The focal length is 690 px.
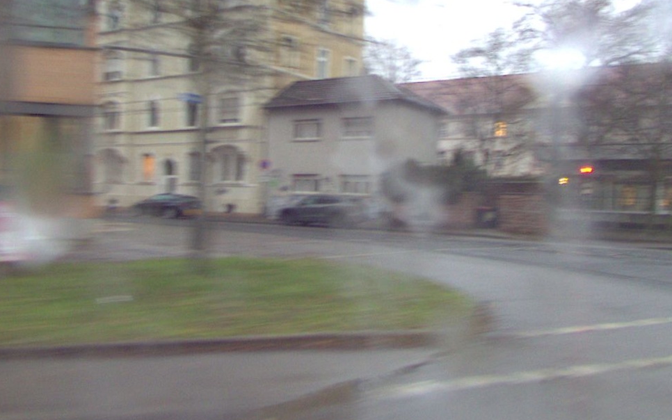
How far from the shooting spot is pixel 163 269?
443 inches

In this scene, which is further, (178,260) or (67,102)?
(67,102)

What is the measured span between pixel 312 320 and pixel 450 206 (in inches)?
1115

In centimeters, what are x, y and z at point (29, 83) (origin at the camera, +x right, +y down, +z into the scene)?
(-753, -299, 1626)

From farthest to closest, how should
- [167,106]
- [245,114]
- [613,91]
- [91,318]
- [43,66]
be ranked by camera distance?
[167,106]
[245,114]
[613,91]
[43,66]
[91,318]

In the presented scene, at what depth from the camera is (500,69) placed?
131 ft

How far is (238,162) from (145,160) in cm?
681

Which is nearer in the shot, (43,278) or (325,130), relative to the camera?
(43,278)

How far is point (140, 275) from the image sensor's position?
421 inches

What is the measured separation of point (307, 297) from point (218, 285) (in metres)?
1.26

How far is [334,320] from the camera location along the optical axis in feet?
25.4

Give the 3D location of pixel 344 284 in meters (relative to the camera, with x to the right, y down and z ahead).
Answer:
(0.10, 1.06, 10.27)

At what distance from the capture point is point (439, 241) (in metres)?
23.6

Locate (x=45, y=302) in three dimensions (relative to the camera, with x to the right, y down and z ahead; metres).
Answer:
(-3.38, 1.03, 7.73)

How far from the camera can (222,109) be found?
42.8 m

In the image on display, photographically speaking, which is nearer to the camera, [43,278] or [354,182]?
[43,278]

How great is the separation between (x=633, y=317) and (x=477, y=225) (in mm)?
25224

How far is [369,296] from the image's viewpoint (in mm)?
9340

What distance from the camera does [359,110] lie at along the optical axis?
38.1 metres

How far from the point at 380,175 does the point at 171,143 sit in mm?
15974

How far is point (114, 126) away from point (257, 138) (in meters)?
13.2

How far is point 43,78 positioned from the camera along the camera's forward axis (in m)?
16.3

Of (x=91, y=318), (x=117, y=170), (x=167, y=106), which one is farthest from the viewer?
(x=117, y=170)
